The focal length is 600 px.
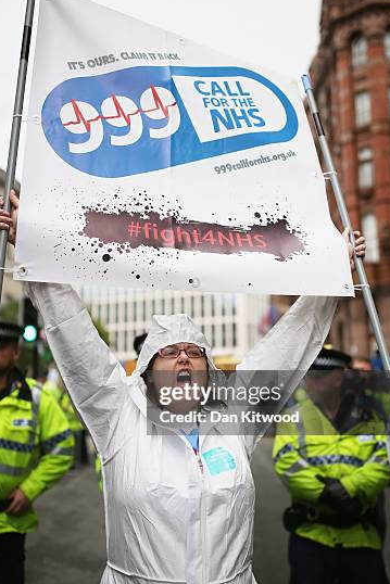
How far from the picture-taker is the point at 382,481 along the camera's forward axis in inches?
129

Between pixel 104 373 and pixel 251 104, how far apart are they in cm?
137

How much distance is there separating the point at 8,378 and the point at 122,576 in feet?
5.47

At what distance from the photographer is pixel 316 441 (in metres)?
3.43

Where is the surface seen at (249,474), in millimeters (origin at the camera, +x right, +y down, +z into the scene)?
(211, 710, 2341)

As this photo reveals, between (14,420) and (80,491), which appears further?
(80,491)

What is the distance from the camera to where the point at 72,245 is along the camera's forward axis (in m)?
2.24

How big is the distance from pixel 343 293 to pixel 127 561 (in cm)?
132

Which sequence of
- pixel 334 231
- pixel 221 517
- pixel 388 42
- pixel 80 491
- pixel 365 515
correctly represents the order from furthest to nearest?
pixel 388 42, pixel 80 491, pixel 365 515, pixel 334 231, pixel 221 517

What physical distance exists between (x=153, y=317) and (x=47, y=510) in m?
6.52

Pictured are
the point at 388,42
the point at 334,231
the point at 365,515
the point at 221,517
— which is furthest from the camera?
the point at 388,42

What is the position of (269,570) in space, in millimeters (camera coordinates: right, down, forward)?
(682, 2534, 5485)

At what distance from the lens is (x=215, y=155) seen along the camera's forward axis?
257cm

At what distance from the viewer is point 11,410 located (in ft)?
11.2

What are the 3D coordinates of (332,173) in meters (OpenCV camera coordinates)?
(0.62, -0.53, 2.70)

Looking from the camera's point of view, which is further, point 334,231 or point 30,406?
point 30,406

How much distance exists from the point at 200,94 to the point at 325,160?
2.09ft

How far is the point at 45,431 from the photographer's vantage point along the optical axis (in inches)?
141

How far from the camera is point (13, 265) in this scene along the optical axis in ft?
7.23

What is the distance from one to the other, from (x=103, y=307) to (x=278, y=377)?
58.8m

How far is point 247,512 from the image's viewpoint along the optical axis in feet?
7.51

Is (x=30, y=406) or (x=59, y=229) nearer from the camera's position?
(x=59, y=229)

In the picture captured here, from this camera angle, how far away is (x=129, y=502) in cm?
220
